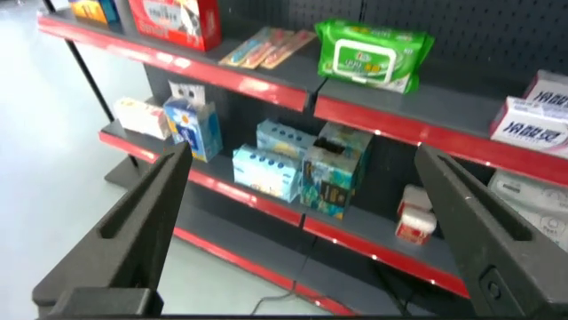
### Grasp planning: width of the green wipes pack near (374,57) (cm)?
~10.2 centimeters

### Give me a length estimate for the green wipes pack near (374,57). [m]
~0.188 meters

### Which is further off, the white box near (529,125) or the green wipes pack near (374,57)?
the green wipes pack

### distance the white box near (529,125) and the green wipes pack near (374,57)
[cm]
~26.9 centimeters

